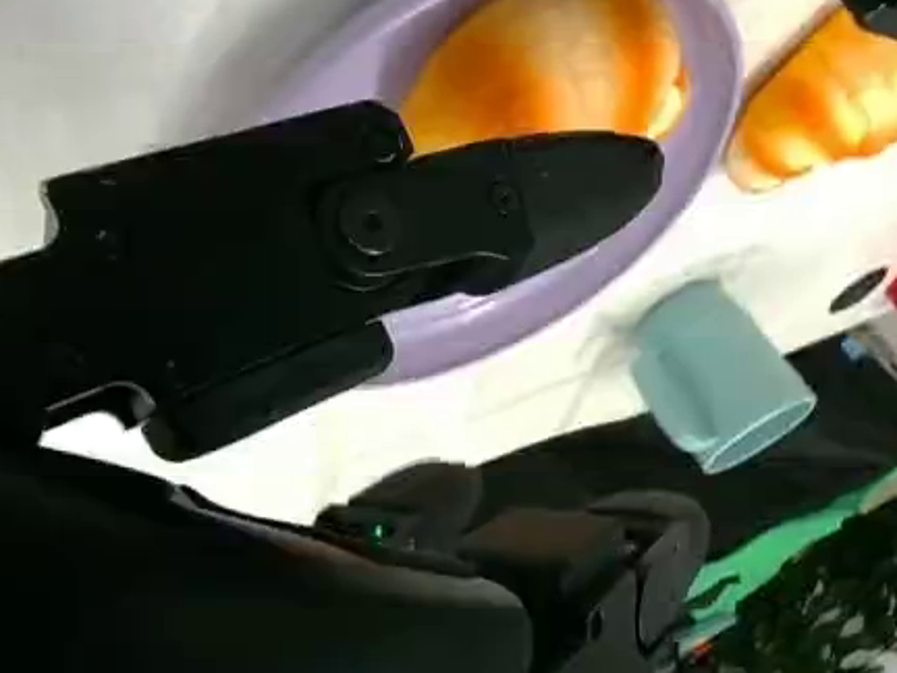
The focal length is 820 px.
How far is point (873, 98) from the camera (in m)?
0.33
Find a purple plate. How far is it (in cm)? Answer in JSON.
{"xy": [374, 57], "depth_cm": 21.1}
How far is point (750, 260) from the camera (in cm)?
50.7
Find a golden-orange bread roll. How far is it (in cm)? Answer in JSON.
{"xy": [555, 55], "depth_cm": 21.9}
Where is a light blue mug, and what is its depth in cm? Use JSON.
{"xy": [721, 389], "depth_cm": 46.0}
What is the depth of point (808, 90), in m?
0.33
